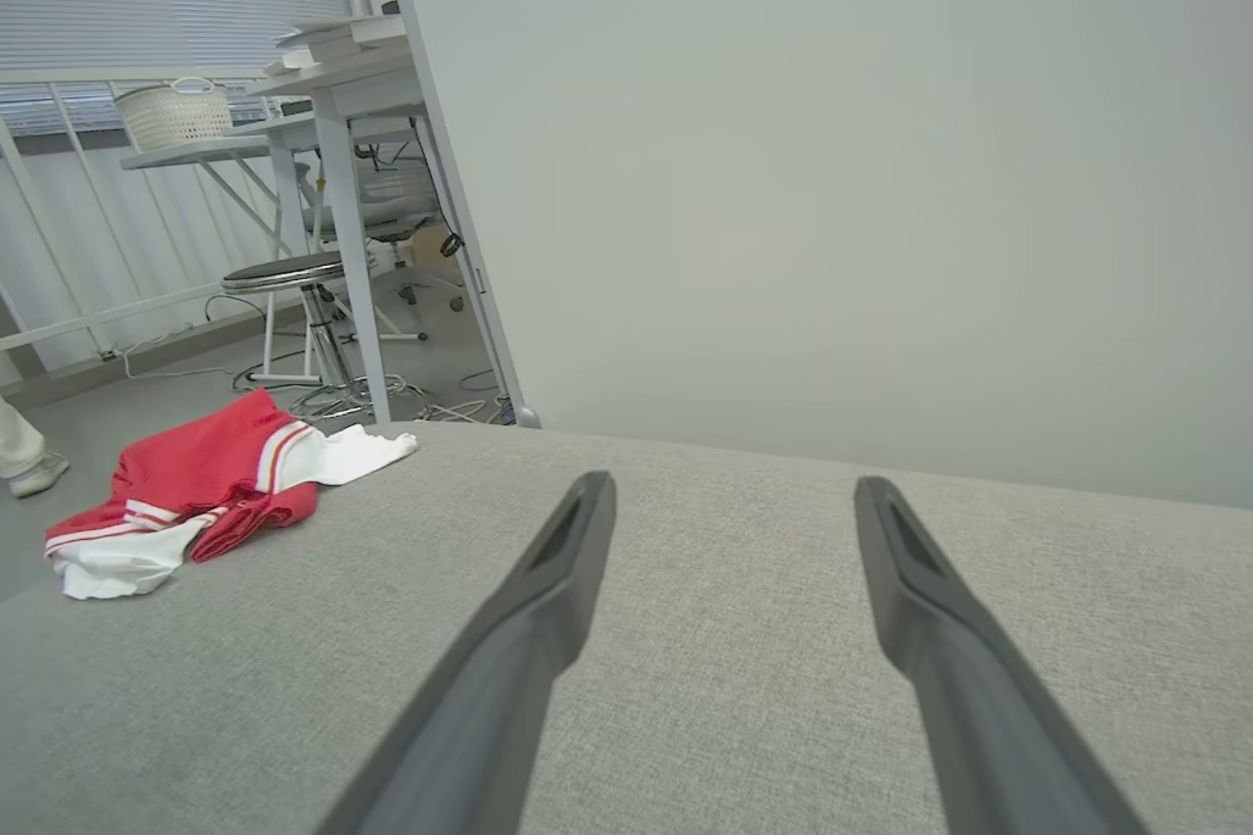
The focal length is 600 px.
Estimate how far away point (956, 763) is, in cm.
6.7
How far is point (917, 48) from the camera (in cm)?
48.4
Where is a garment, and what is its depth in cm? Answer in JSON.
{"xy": [212, 479], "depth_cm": 44.4}
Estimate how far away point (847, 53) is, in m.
0.509
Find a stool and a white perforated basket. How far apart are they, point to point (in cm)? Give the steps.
Stool: pixel (338, 400), depth ~ 152.0 cm
White perforated basket: pixel (174, 113), depth ~ 154.5 cm
Difference across the image ~ 93.0 cm
Depth difference = 154.5 - 152.0 = 2.5 cm
Straight-line distance = sqrt(difference across the image**2 + depth difference**2) = sqrt(93.0**2 + 2.5**2) = 93.0 cm
